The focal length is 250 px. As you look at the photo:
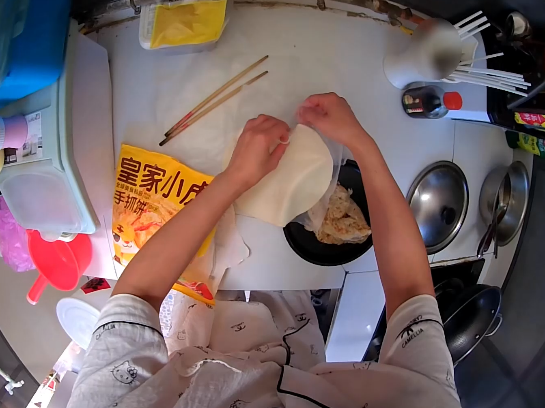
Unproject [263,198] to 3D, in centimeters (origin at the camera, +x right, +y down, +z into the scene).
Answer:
(-1.7, -1.1, 45.4)

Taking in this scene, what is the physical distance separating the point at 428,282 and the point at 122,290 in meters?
0.37

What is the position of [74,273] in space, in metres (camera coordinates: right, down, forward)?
(-0.450, 0.163, 0.421)

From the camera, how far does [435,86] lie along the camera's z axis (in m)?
0.35

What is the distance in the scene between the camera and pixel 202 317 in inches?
16.42

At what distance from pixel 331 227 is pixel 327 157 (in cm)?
14.0

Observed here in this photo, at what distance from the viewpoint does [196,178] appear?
397mm

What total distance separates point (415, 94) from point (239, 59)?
327mm

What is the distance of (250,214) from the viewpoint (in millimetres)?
468

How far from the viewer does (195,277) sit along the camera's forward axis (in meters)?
0.45

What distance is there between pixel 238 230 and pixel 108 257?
1.076 feet

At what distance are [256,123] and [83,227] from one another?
1.053ft

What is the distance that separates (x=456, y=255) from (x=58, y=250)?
1.06 meters

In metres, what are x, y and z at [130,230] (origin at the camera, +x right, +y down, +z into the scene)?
(-0.255, 0.048, 0.395)

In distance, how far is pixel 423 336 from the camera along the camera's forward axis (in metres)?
0.20

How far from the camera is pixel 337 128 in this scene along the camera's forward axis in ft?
1.07

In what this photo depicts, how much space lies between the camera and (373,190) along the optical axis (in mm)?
302

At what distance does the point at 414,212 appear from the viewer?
1.634 ft

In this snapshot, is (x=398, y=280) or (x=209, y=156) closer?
(x=398, y=280)
